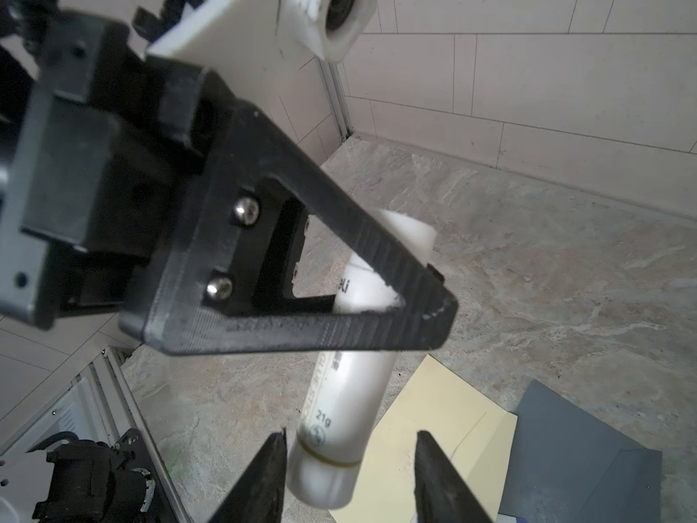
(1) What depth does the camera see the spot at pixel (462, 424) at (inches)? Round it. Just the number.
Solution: 14
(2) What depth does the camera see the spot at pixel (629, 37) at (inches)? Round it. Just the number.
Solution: 15
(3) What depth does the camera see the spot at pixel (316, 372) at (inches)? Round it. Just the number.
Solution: 4
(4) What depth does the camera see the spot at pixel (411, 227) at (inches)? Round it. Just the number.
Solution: 4
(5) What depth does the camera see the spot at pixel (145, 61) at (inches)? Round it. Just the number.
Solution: 3
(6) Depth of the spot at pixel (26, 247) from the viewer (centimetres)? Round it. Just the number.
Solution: 6
